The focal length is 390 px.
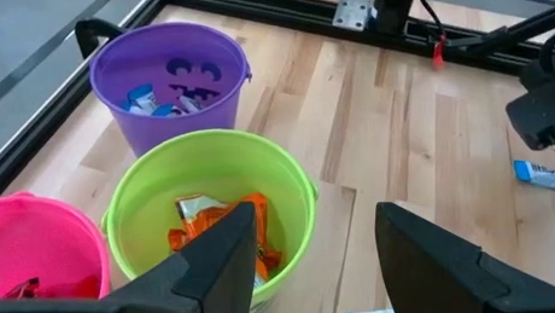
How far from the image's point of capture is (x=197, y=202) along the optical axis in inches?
14.17

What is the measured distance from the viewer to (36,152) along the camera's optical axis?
442 mm

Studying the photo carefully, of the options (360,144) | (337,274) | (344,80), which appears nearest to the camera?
(337,274)

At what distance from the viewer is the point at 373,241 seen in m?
0.40

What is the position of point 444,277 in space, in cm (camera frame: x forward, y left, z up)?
(6.9, -3.0, -2.1)

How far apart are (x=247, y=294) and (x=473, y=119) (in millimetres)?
520

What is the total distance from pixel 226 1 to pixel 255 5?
1.90 inches

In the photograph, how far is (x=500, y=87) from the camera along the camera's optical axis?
1.871 feet

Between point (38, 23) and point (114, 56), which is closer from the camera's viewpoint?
point (114, 56)

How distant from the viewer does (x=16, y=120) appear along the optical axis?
1601 millimetres

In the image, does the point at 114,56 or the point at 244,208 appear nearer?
the point at 244,208

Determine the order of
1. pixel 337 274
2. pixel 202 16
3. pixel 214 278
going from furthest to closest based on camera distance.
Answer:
1. pixel 202 16
2. pixel 337 274
3. pixel 214 278

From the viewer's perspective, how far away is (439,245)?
0.254 feet

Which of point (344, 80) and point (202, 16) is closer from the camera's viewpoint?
point (344, 80)

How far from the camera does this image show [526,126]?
0.36m

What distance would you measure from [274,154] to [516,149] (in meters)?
0.35

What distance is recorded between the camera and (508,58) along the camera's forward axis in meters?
0.59

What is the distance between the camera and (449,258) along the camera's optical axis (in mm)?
72

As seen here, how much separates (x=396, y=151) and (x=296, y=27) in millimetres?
274

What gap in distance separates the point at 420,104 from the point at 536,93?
16.7 centimetres

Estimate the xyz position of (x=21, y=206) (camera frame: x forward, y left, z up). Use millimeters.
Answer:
(279, 183, -35)

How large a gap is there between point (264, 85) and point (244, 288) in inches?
18.52

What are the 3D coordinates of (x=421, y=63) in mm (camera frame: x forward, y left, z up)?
(593, -222, 143)
